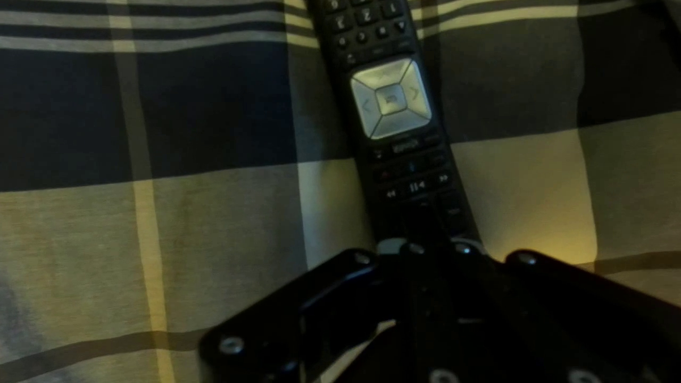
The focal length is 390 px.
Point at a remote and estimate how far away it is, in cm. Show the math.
Position in the image: (415, 197)
Edges: (347, 133), (435, 107)
Span in pixels = sqrt((435 - 347)**2 + (133 - 107)**2) = 92 px
Physical span ~ 4.4 cm
Distance = focal length * physical span / span in pixels = 390 * 4.4 / 92 = 18.7 cm
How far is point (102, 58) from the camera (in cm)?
18.4
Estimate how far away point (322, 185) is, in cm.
20.1
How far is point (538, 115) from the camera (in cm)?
20.9
